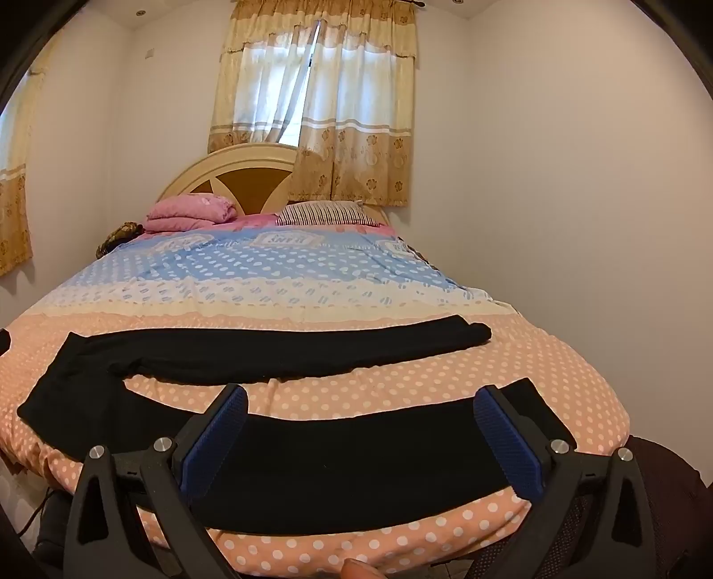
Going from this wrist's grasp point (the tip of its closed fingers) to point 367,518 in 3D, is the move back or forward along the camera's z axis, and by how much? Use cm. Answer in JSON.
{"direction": "forward", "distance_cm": 4.0}

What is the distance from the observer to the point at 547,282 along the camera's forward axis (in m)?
1.194

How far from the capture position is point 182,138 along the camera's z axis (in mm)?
1427

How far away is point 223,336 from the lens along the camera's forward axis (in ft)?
1.379

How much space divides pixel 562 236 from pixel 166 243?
76.01 inches

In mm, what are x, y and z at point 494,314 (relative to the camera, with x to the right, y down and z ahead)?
(288, 18, 531)

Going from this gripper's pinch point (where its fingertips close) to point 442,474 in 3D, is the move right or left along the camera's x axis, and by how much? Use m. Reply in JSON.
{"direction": "right", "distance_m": 0.073}

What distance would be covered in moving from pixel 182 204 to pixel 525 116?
6.843ft

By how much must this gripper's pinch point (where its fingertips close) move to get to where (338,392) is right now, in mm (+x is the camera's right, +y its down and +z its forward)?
(-27, 67, 188)

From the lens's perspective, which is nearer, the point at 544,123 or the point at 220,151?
the point at 544,123

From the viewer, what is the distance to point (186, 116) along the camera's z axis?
135.1 centimetres

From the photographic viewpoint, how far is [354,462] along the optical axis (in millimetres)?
217

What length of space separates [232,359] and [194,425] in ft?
1.010

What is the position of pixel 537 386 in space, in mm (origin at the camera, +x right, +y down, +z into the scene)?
(228, 103, 283)

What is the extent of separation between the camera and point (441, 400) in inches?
11.28

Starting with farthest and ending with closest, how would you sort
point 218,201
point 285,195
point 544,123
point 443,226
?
point 443,226 > point 285,195 > point 218,201 > point 544,123

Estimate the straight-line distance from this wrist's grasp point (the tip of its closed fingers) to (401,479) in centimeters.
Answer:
13.8

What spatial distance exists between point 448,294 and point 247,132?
6.072ft

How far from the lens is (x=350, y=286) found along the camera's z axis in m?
0.687

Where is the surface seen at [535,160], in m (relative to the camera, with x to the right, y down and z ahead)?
(0.949, -0.791, 1.081)

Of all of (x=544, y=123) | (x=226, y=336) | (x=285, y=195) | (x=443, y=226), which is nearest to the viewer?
(x=226, y=336)

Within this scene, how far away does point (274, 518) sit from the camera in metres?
0.163

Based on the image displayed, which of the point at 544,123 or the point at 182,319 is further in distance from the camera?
the point at 544,123

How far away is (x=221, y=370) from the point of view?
325 mm

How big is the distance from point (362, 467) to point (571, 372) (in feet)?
1.083

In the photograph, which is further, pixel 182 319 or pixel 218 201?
pixel 218 201

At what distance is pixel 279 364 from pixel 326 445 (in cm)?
14.2
